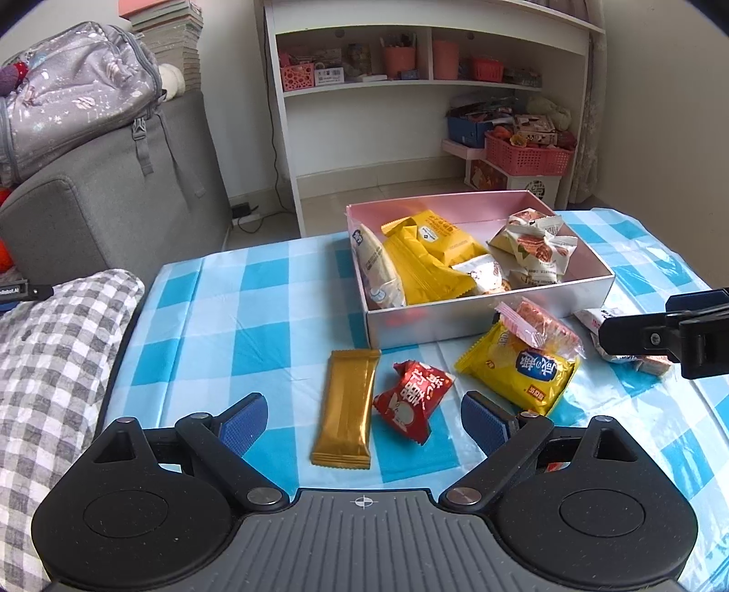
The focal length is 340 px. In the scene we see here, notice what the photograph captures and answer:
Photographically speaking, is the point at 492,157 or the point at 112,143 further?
the point at 492,157

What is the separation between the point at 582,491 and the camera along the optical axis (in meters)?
0.053

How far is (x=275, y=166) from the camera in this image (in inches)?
42.26

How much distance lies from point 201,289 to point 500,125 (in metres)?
1.108

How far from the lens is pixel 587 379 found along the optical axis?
0.245 m

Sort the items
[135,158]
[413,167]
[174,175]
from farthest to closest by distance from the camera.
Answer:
[413,167] > [174,175] > [135,158]

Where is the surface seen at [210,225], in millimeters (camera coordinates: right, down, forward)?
(-419, -246, 834)

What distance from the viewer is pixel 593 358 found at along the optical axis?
0.259m

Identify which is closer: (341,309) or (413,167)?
(341,309)

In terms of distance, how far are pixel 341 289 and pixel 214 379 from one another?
15.8 centimetres

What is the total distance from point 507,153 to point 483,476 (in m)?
1.141

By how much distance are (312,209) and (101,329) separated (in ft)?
3.322

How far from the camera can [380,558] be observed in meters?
0.045

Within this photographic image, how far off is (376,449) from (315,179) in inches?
47.10

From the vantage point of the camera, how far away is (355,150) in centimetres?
120.4

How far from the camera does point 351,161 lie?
4.050 ft

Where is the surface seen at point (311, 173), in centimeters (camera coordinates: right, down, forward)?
(-20.8, -55.0, 122.4)

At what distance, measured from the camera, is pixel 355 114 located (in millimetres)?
1104

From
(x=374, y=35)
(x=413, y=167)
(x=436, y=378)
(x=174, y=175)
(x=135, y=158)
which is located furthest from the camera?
(x=413, y=167)

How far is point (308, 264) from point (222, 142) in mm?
911

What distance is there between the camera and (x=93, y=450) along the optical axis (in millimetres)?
64

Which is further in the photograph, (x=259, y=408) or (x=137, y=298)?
(x=137, y=298)

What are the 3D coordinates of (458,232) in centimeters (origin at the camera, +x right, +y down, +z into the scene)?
(9.9, -8.9, 34.6)
